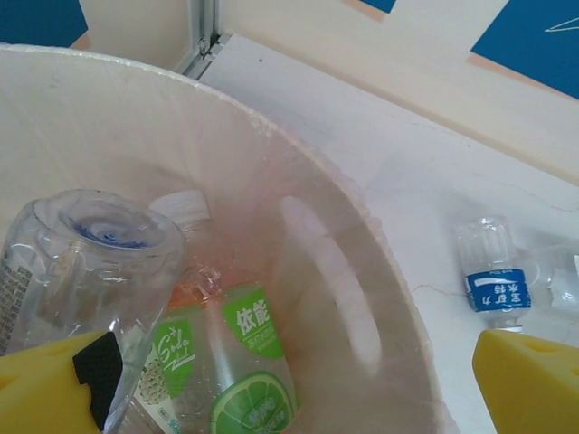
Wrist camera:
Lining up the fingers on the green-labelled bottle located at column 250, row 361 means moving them 0.9 inches to the left and 2.8 inches down.
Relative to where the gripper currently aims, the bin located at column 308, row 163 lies 0.2 inches to the right and 1.1 inches up.
